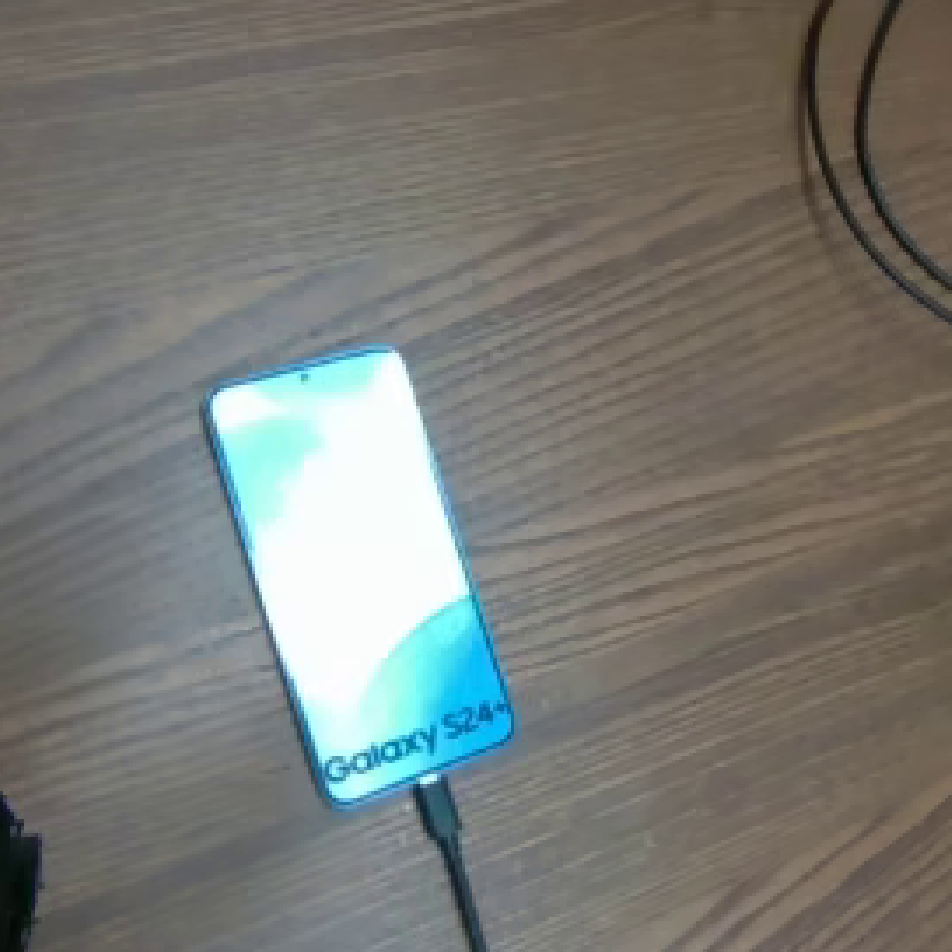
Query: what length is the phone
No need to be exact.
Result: 155 millimetres
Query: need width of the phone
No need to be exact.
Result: 75 millimetres
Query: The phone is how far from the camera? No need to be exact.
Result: 421 millimetres
